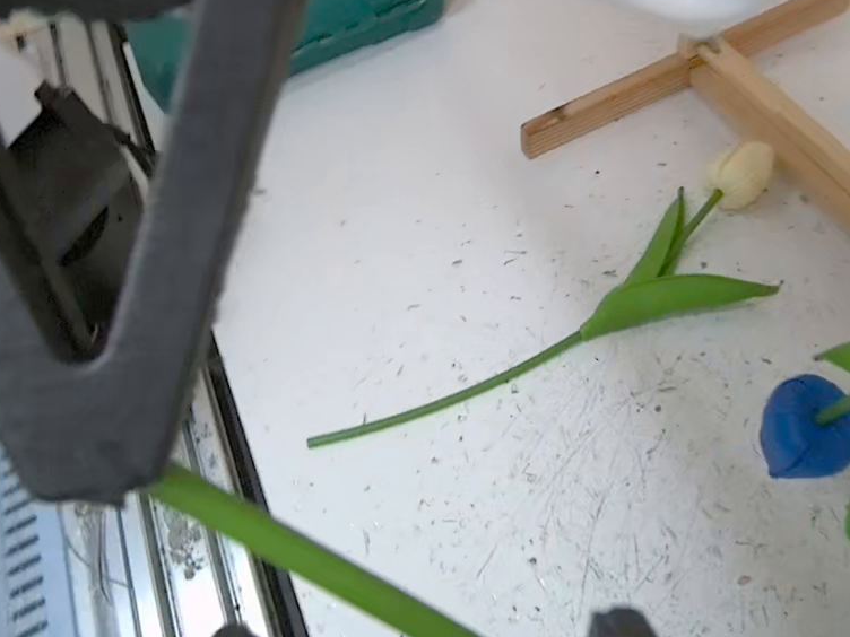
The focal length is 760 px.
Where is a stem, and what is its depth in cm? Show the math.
Location: (569, 341)
Endpoints: (316, 448), (580, 342)
Apparent size = sqrt((580 - 316)^2 + (448 - 342)^2) = 284 px
Actual size ≈ 15.7 cm
Distance = focal length * actual size / apparent size = 760 * 15.7 / 284 = 42.0 cm
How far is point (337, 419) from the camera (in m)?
0.424
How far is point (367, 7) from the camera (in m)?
0.576
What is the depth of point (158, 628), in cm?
37.0
